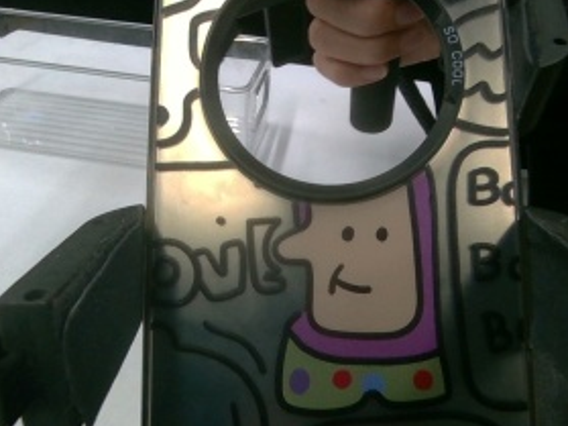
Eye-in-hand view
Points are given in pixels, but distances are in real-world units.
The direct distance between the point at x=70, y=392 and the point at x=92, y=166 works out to 29.0 cm.
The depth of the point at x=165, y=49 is 8.9 cm.
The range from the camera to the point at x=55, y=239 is 26.7 cm.
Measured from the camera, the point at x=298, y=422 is 7.9 cm away.
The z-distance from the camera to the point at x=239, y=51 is 35.1 cm.
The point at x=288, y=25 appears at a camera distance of 17.0 cm.
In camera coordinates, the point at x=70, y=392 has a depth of 6.6 cm.
